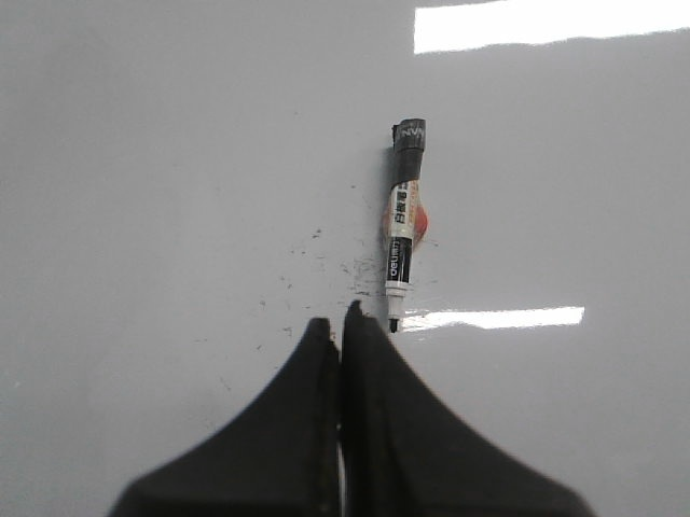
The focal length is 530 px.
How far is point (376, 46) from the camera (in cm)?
38.8
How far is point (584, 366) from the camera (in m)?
0.334
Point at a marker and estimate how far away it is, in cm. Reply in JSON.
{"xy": [405, 215], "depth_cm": 33.3}
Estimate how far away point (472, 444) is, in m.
0.072
